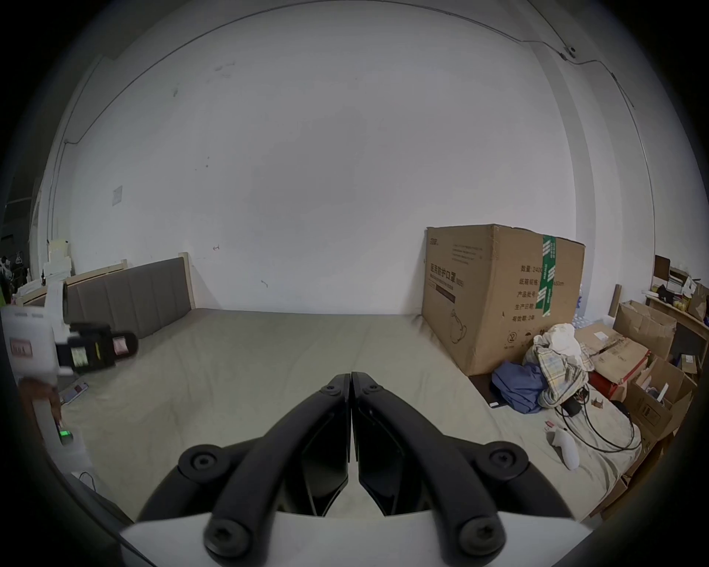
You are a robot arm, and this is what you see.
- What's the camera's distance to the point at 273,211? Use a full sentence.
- Measured from the camera, the point at 273,211 is 107.5 centimeters away.
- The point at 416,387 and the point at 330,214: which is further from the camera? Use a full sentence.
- Checking the point at 416,387 against the point at 330,214, the farther from the camera turns out to be the point at 330,214.
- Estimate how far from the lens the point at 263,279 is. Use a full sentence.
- The depth of the point at 263,279 is 116.4 centimeters.
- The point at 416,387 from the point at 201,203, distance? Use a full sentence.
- A straight line from the point at 416,387 to the point at 201,203 would be 151.1 centimeters long.
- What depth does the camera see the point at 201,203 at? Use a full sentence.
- The camera is separated from the point at 201,203 by 104.6 centimeters.
